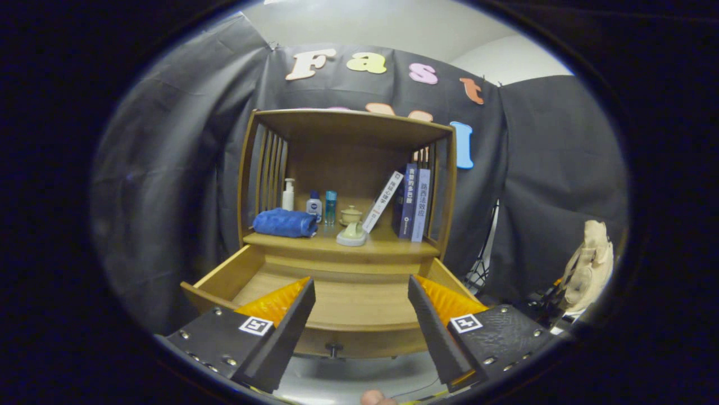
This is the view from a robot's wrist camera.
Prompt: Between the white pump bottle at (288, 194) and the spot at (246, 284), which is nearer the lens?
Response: spot at (246, 284)

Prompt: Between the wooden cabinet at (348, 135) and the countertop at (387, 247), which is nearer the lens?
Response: countertop

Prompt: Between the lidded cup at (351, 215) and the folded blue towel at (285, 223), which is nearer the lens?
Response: folded blue towel

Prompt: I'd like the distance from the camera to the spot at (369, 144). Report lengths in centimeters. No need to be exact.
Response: 69

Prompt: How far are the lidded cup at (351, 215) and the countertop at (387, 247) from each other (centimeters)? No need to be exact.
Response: 23

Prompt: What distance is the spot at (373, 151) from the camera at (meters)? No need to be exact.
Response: 0.74

